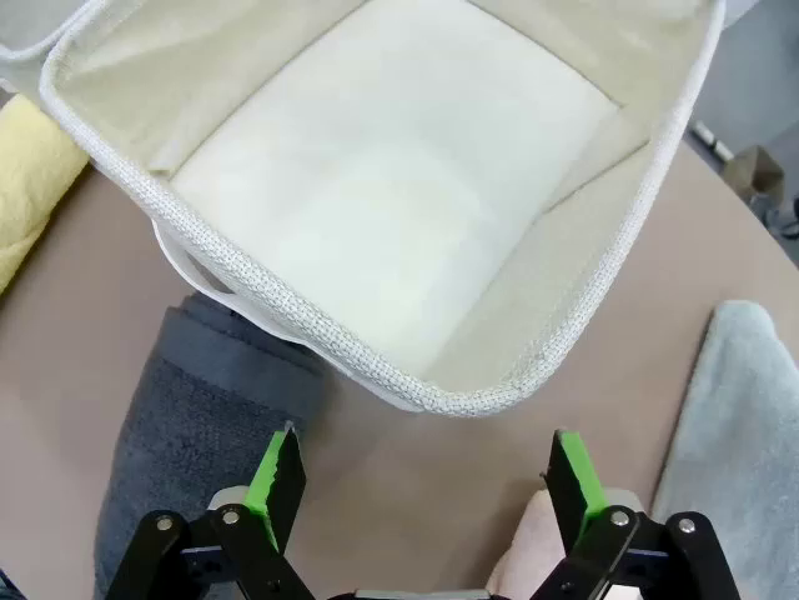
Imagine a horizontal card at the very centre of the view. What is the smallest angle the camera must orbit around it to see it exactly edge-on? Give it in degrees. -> 78
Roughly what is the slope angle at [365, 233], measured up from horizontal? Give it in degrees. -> 2
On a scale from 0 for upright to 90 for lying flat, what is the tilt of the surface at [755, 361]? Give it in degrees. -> 24
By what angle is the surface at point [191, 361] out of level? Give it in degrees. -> 14
